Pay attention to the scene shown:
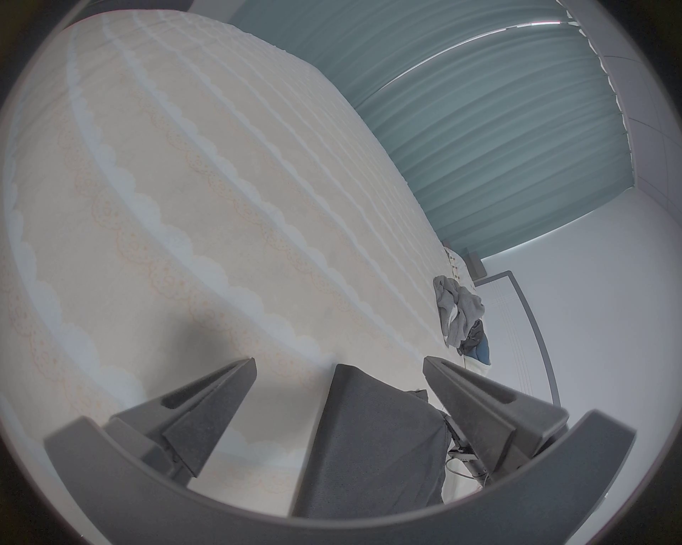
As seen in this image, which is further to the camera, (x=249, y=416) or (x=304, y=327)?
(x=304, y=327)

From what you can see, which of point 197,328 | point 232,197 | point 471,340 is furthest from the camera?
point 471,340

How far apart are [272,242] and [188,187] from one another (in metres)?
0.075

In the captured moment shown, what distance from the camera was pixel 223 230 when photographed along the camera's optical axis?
11.2 cm

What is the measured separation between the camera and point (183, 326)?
7.7 centimetres

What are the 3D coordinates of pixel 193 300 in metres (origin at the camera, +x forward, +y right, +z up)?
(0.086, -0.082, -0.015)

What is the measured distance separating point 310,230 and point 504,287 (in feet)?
5.340

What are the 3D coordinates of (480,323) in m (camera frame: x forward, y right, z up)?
(0.581, 0.528, -0.189)

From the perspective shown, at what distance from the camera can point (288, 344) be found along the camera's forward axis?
12.2 cm

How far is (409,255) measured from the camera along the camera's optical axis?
0.422 m

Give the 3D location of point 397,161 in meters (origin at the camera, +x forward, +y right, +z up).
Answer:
(1.235, 0.433, 0.843)

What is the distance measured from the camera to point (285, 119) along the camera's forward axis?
8.64 inches

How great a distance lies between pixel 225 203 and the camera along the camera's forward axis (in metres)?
0.118

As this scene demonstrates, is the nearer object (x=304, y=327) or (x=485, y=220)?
(x=304, y=327)

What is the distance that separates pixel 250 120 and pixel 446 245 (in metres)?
1.740

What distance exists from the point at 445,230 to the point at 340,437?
1744 mm

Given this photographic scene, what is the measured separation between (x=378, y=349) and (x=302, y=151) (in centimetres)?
27.1

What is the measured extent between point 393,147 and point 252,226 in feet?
4.739

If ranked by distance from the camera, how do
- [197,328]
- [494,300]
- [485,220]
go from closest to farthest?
[197,328]
[494,300]
[485,220]

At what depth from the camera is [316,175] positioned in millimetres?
227

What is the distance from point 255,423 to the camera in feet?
0.276

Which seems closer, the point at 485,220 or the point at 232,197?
the point at 232,197

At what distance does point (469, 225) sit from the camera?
1.379m
